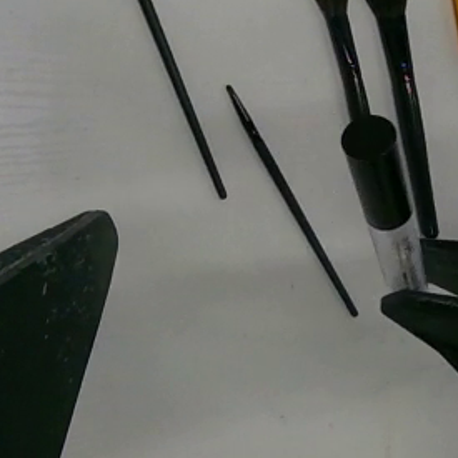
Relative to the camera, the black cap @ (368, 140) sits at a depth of 15.6 cm.
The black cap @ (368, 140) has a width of 1.2 cm.
